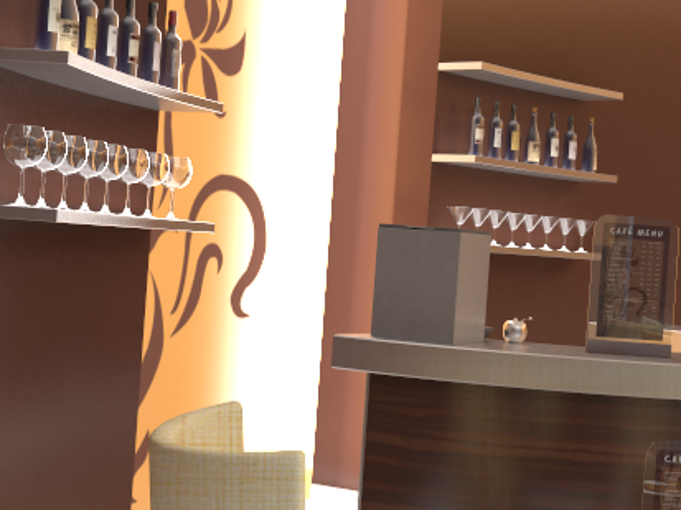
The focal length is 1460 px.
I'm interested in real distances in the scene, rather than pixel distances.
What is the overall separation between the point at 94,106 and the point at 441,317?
53.5 inches

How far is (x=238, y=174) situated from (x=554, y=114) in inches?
69.3

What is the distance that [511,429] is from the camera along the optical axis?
13.8 ft

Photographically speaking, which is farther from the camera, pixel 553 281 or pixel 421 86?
pixel 553 281

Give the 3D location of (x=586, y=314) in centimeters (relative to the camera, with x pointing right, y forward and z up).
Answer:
(136, 815, -33)

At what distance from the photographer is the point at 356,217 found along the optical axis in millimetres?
8200

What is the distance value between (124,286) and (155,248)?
57.7 inches

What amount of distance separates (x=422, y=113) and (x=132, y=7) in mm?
2713

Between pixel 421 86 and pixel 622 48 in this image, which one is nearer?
pixel 421 86

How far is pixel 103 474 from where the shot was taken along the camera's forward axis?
197 inches

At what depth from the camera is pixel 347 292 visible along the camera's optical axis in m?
8.22

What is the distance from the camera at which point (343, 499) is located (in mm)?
7869

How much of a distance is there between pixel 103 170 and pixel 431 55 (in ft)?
9.95

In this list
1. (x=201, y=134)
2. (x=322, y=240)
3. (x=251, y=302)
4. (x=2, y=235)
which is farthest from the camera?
(x=322, y=240)

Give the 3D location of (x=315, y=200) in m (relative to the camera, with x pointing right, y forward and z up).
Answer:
(-0.13, 7.67, 0.29)

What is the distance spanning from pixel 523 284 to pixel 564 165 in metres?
0.66

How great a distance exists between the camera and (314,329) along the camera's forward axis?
7735mm

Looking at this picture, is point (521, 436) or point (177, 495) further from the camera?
point (521, 436)

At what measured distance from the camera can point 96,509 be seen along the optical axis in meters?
4.99

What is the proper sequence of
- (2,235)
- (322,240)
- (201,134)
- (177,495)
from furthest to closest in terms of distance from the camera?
(322,240) > (201,134) > (2,235) > (177,495)

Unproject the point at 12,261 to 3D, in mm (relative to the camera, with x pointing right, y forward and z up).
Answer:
(-959, 4252, -19)

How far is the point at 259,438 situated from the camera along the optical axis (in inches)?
290

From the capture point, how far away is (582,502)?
4191 millimetres
